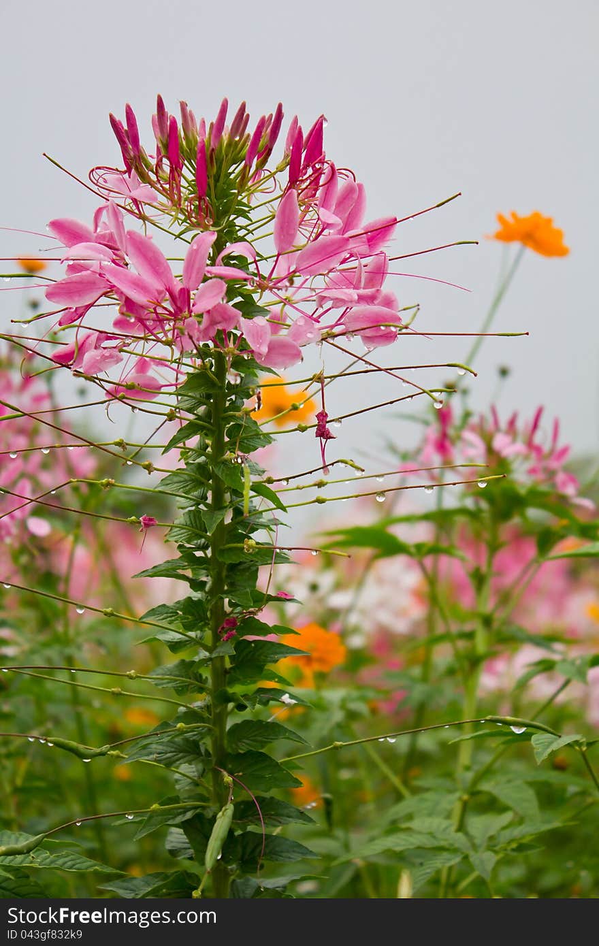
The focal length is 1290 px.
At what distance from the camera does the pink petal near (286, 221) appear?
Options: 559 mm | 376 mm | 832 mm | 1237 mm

559 mm

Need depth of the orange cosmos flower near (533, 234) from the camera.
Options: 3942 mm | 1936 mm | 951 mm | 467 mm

951 mm

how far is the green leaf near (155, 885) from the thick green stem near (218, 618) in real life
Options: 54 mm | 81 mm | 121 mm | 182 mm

121 mm

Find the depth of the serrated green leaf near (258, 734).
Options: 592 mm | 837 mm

592 mm

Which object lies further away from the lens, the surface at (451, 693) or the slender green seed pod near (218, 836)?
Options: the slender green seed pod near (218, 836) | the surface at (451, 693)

the surface at (451, 693)

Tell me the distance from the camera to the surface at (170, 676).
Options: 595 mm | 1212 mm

595 mm

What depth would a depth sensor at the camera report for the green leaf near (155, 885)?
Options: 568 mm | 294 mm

568 mm

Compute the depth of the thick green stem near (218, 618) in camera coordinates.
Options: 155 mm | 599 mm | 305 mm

599 mm

